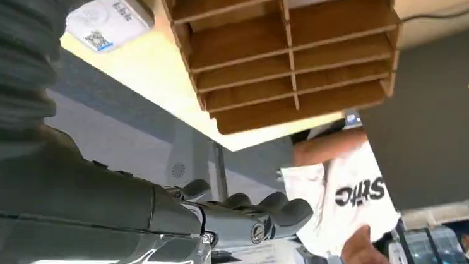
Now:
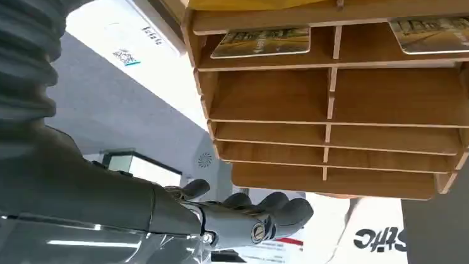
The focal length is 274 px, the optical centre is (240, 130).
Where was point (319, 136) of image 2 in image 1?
[285, 66]
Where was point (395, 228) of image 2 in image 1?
[367, 181]
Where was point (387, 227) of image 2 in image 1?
[361, 181]
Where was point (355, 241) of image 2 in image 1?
[337, 201]
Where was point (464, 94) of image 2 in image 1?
[383, 7]
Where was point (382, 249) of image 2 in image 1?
[361, 202]
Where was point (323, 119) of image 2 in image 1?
[285, 47]
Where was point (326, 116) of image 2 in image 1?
[287, 44]
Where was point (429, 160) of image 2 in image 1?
[373, 69]
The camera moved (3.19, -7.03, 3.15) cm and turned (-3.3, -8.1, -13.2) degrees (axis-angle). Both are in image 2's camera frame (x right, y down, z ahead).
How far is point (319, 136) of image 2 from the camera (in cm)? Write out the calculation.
In image 1: (285, 66)
Lens distortion: small
With the camera's turn undone = (285, 66) rotated by (3.3, 8.1, 13.2) degrees = (343, 64)
Disparity in y = 64 - 136 = -72 px
Pixels from centre = 64 - 130 = -66 px
Depth = (focal length × move down - pixels from centre × move ahead) / disparity = (274 × (-7.03) - (-66) × 3.15) / (-72) = (-1926.22 - (-207.9)) / (-72) = -1718.32 / (-72) = 23.9 cm
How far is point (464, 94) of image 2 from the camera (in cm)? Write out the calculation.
In image 1: (383, 7)
Lens distortion: small
With the camera's turn undone = (383, 7) rotated by (3.3, 8.1, 13.2) degrees = (472, 20)
Disparity in y = 20 - 94 = -74 px
Pixels from centre = 20 - 130 = -110 px
Depth = (focal length × move down - pixels from centre × move ahead) / disparity = (274 × (-7.03) - (-110) × 3.15) / (-74) = (-1926.22 - (-346.5)) / (-74) = -1579.72 / (-74) = 21.3 cm
